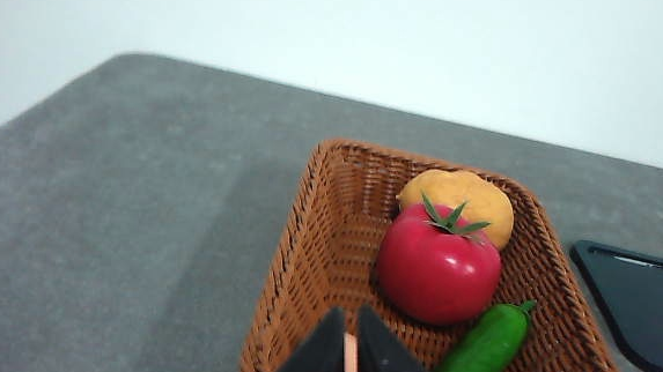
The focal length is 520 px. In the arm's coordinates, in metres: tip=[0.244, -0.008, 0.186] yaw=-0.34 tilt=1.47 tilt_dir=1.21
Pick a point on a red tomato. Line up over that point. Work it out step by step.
Red tomato: pixel (437, 263)
Spot straight below the gripper: below the image
Error right in the image ≈ 0.073 m
Error up in the image ≈ 0.178 m
Image right, in the arm's axes = (cos(yaw), sin(yaw)) = (cos(-0.34), sin(-0.34)) = (0.943, -0.333)
Image up, in the arm's axes = (-sin(yaw), cos(yaw)) = (0.333, 0.943)
Move = error right · image right + error up · image up = 0.073 · (0.943, -0.333) + 0.178 · (0.333, 0.943) = (0.128, 0.144) m
Goal = tip + move = (0.244, -0.008) + (0.128, 0.144) = (0.372, 0.136) m
Distance to move = √(0.128² + 0.144²) = 0.193 m
Lined up already (within 0.02 m)? 0.193 ≥ 0.02, so no
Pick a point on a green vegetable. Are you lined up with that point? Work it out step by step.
Green vegetable: pixel (481, 352)
Spot straight below the gripper: below the image
Error right in the image ≈ 0.103 m
Error up in the image ≈ 0.139 m
Image right, in the arm's axes = (cos(yaw), sin(yaw)) = (cos(-0.34), sin(-0.34)) = (0.943, -0.333)
Image up, in the arm's axes = (-sin(yaw), cos(yaw)) = (0.333, 0.943)
Move = error right · image right + error up · image up = 0.103 · (0.943, -0.333) + 0.139 · (0.333, 0.943) = (0.143, 0.097) m
Goal = tip + move = (0.244, -0.008) + (0.143, 0.097) = (0.387, 0.089) m
Distance to move = √(0.143² + 0.097²) = 0.173 m
Lined up (within 0.02 m)? 0.173 ≥ 0.02, so no
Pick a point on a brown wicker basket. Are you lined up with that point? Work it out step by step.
Brown wicker basket: pixel (309, 263)
Spot straight below the gripper: below the image
Error right in the image ≈ -0.004 m
Error up in the image ≈ 0.188 m
Image right, in the arm's axes = (cos(yaw), sin(yaw)) = (cos(-0.34), sin(-0.34)) = (0.943, -0.333)
Image up, in the arm's axes = (-sin(yaw), cos(yaw)) = (0.333, 0.943)
Move = error right · image right + error up · image up = -0.004 · (0.943, -0.333) + 0.188 · (0.333, 0.943) = (0.059, 0.179) m
Goal = tip + move = (0.244, -0.008) + (0.059, 0.179) = (0.303, 0.171) m
Distance to move = √(0.059² + 0.179²) = 0.188 m
Lined up (within 0.02 m)? 0.188 ≥ 0.02, so no
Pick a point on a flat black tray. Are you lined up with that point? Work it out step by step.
Flat black tray: pixel (654, 305)
Spot straight below the gripper: below the image
Error right in the image ≈ 0.298 m
Error up in the image ≈ 0.272 m
Image right, in the arm's axes = (cos(yaw), sin(yaw)) = (cos(-0.34), sin(-0.34)) = (0.943, -0.333)
Image up, in the arm's axes = (-sin(yaw), cos(yaw)) = (0.333, 0.943)
Move = error right · image right + error up · image up = 0.298 · (0.943, -0.333) + 0.272 · (0.333, 0.943) = (0.372, 0.157) m
Goal = tip + move = (0.244, -0.008) + (0.372, 0.157) = (0.616, 0.149) m
Distance to move = √(0.372² + 0.157²) = 0.404 m
Lined up (within 0.02 m)? 0.404 ≥ 0.02, so no
